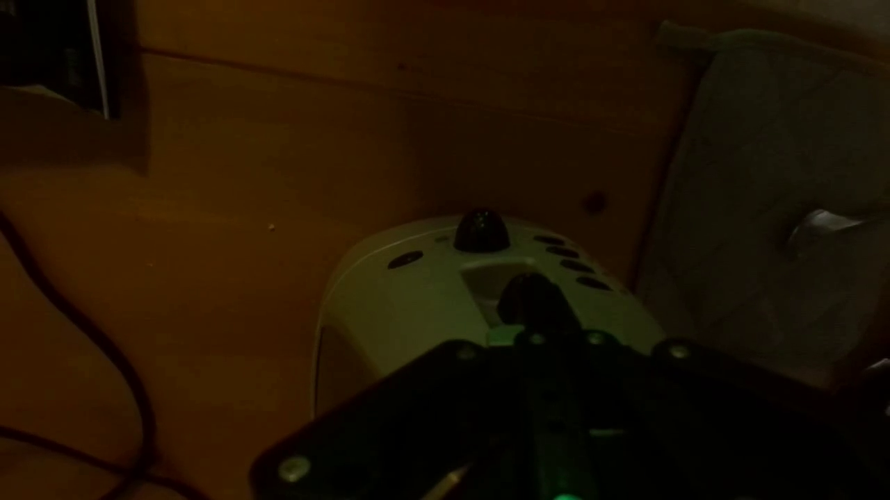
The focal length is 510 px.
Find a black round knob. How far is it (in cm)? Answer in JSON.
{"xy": [482, 233], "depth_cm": 23.4}
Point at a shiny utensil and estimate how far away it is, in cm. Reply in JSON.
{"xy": [824, 223], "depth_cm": 34.5}
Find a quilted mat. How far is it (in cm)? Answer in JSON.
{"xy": [772, 180], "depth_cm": 32.9}
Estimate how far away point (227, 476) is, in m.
0.323
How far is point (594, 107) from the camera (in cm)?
29.6
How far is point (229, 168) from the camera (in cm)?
26.4
